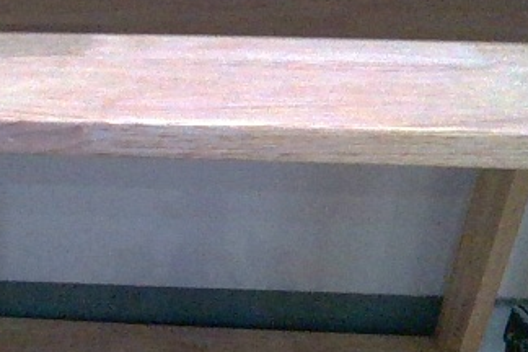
how far left or right do the fingers have to go to be in line with the shelf board @ x=152, y=87
Roughly is fine. Tell me briefly. Estimate: 23 mm to the left.
What's the along-axis gap between the gripper tips and the shelf board @ x=152, y=87? Roughly is fine. Tell me briefly. 218 mm more.
